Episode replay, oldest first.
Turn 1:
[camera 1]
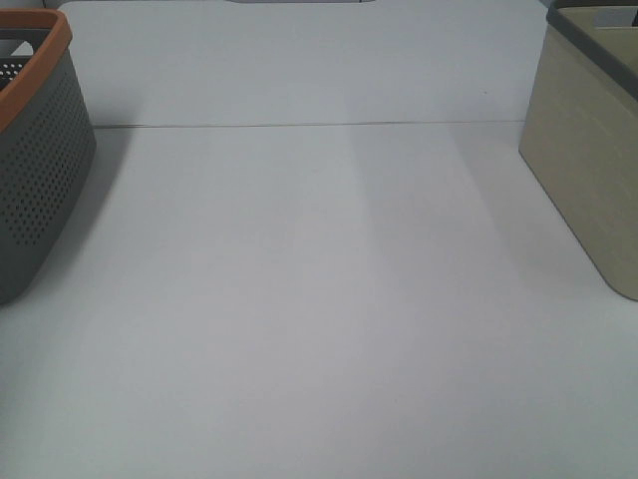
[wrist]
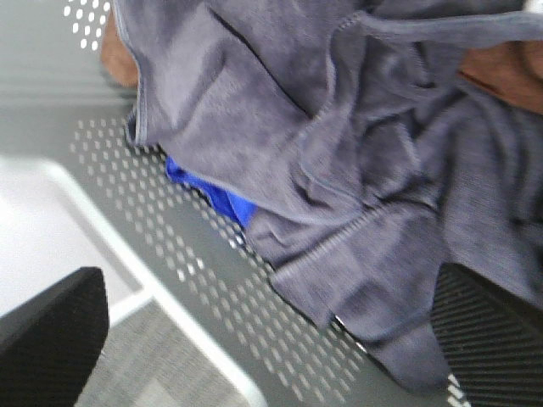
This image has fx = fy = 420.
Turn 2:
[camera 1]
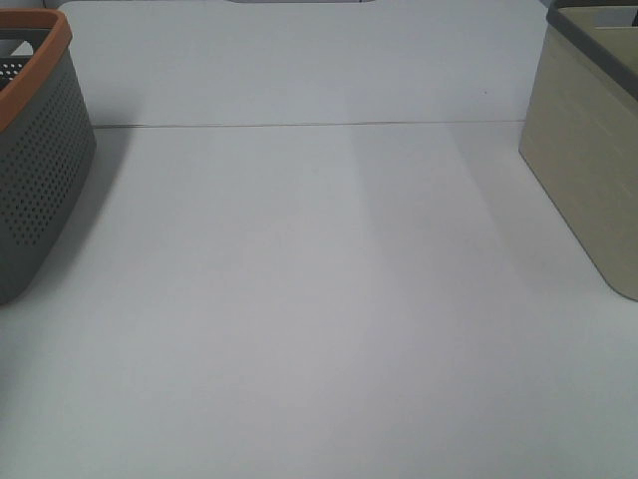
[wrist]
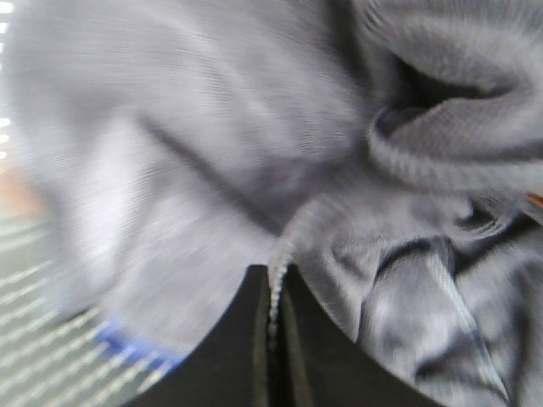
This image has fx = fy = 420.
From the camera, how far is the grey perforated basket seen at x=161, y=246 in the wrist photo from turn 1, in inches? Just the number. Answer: 10.6
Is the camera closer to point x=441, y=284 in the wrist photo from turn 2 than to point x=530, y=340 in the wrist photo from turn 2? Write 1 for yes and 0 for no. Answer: 0
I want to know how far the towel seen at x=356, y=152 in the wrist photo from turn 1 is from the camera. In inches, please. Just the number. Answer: 11.6
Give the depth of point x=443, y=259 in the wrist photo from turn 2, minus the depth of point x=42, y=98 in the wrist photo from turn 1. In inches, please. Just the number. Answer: -4.5
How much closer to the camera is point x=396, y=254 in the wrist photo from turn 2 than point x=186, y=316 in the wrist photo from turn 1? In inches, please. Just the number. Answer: 1.4
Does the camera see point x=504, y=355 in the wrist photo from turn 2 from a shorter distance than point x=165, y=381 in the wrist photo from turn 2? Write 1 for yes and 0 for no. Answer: 0
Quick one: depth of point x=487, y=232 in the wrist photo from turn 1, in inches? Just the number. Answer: 9.1
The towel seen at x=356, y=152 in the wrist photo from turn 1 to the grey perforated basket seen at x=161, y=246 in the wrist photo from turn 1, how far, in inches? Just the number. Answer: 5.8
